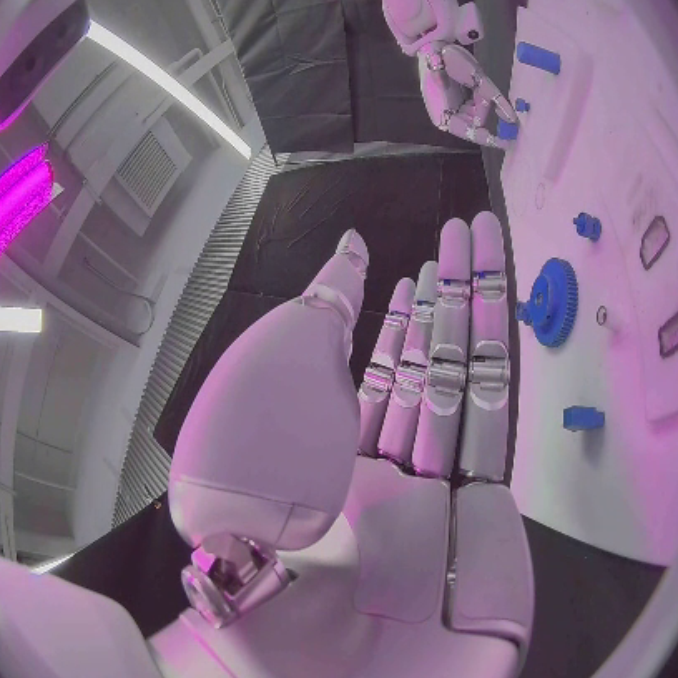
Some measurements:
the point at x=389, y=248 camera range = 2.8 ft.
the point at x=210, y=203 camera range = 6.1 ft.
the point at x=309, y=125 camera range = 3.2 ft.
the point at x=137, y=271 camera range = 5.0 ft.
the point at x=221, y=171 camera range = 6.4 ft.
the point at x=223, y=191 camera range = 6.2 ft.
